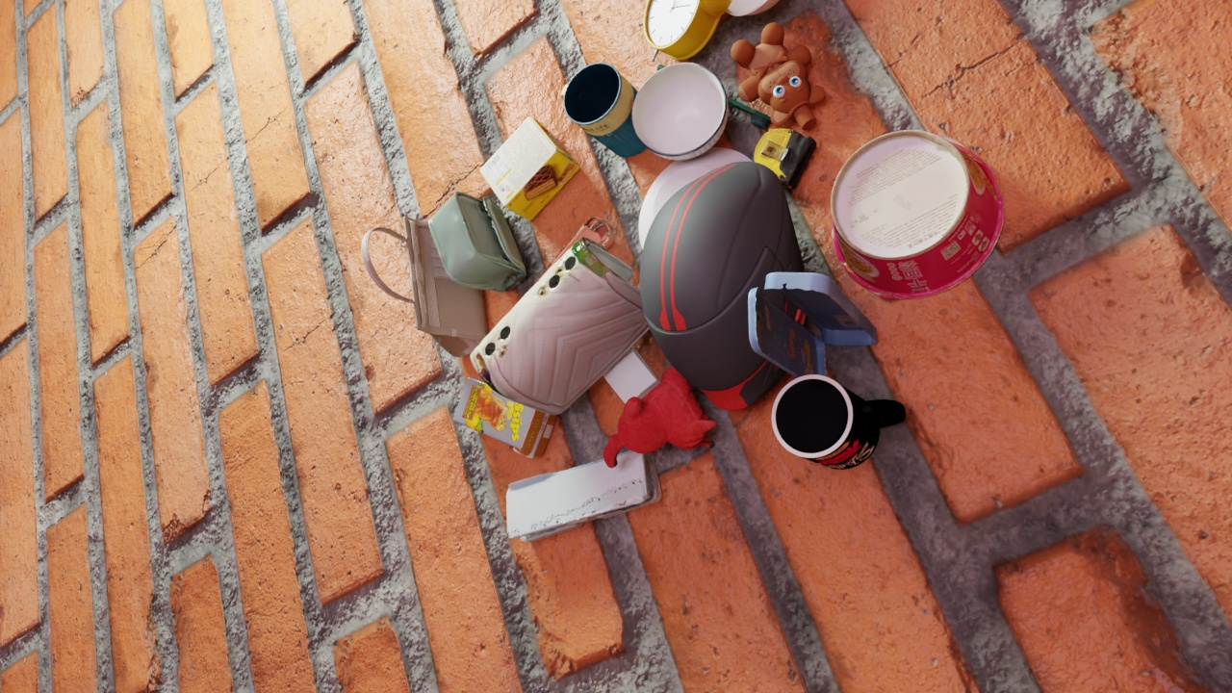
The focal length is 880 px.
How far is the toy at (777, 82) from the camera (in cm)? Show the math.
Edges: (731, 47), (815, 120)
Physical span ~ 13.0 cm
Span in the image = sqrt((815 - 731)**2 + (120 - 47)**2) = 111 px
Distance = focal length * physical span / span in the image = 880 * 13.0 / 111 = 103.1 cm
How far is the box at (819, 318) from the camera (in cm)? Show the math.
Edges: (747, 330), (876, 331)
Physical span ~ 12.5 cm
Span in the image = sqrt((876 - 747)**2 + (331 - 330)**2) = 129 px
Distance = focal length * physical span / span in the image = 880 * 12.5 / 129 = 85.3 cm
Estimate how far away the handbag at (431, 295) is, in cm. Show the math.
Edges: (374, 227), (472, 351)
Physical span ~ 20.8 cm
Span in the image = sqrt((472 - 374)**2 + (351 - 227)**2) = 158 px
Distance = focal length * physical span / span in the image = 880 * 20.8 / 158 = 115.8 cm
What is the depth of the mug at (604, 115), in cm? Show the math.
Edges: (573, 77), (645, 148)
Physical span ~ 13.0 cm
Span in the image = sqrt((645 - 573)**2 + (148 - 77)**2) = 101 px
Distance = focal length * physical span / span in the image = 880 * 13.0 / 101 = 113.3 cm
